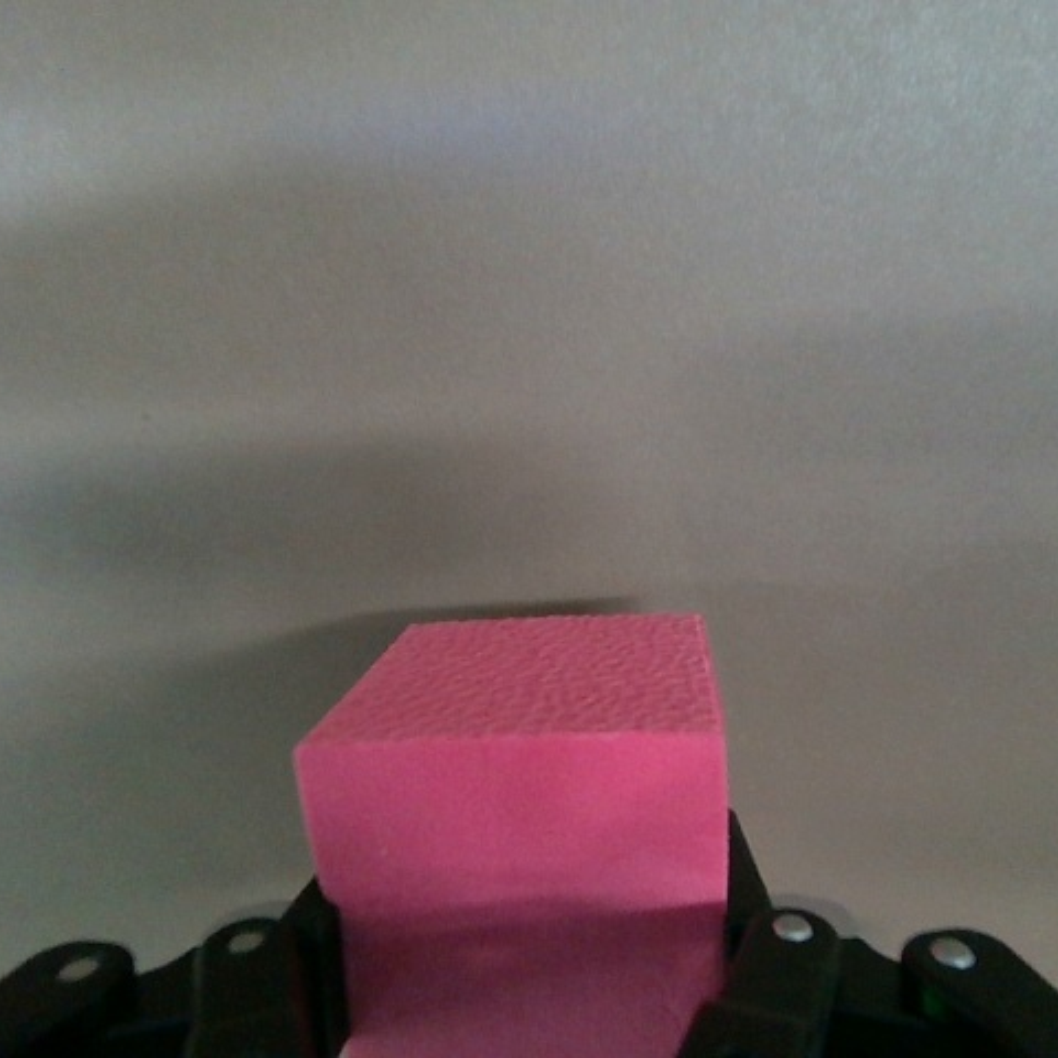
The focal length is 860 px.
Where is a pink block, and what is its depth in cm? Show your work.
Location: (514, 787)
Endpoints: (309, 836), (726, 836)
Apparent size = 726 − 309 = 417 px
True size ≈ 5.5 cm
Depth = focal length × true size / apparent size = 860 × 5.5 / 417 = 11.3 cm
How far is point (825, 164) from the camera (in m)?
0.179
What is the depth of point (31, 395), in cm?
19.1
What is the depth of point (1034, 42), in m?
0.172
